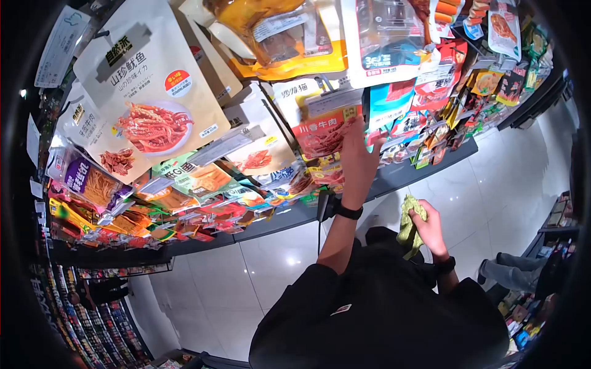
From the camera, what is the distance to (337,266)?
0.408 metres

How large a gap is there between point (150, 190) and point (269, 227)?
4.119 feet

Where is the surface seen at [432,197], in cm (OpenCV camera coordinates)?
(132.6, 20.5, 155.6)

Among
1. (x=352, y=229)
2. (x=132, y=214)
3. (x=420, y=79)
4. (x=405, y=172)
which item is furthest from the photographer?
(x=405, y=172)

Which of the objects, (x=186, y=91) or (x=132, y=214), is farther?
(x=132, y=214)

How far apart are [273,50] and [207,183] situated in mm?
380

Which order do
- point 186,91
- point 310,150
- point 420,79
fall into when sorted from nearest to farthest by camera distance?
point 186,91 < point 420,79 < point 310,150

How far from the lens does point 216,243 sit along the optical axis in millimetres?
1565

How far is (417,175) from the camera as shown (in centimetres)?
137.5

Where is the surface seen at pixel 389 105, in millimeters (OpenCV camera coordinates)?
(223, -176, 408)

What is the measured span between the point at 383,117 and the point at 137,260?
8.167ft

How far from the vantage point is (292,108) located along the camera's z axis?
346 mm

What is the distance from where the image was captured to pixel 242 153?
431mm

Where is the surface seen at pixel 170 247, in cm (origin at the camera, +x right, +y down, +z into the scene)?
(-142.8, 78.4, 163.2)

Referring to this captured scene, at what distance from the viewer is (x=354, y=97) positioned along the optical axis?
24.6 cm

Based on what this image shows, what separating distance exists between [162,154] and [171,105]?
98 millimetres

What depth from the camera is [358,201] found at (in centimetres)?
39.1

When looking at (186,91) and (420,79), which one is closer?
(186,91)

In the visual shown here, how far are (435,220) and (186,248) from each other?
2.052 m

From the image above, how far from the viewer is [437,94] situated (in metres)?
0.412

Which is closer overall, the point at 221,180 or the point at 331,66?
the point at 331,66

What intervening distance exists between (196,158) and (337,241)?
0.340 meters

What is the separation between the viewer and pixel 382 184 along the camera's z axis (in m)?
1.376
